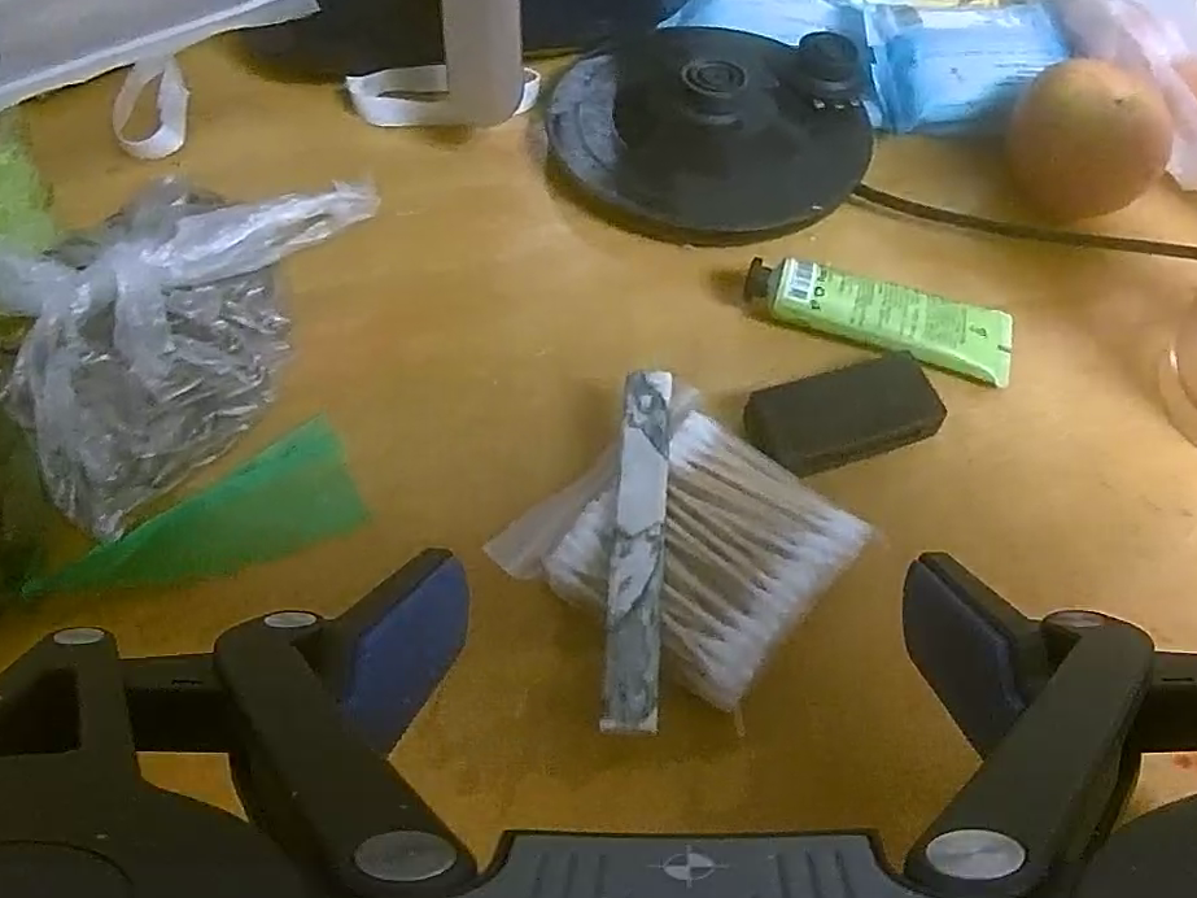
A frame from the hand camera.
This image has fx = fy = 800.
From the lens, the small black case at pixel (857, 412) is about 0.21 metres away.
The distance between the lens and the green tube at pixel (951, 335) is 0.22 metres.
